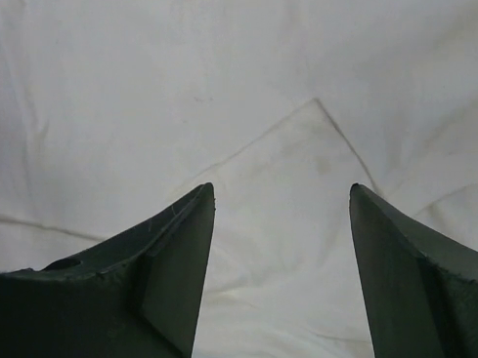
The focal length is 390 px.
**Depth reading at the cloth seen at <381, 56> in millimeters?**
Its depth is about 236 millimeters.

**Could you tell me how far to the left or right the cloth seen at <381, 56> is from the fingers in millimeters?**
About 61 millimeters to the right, I think.

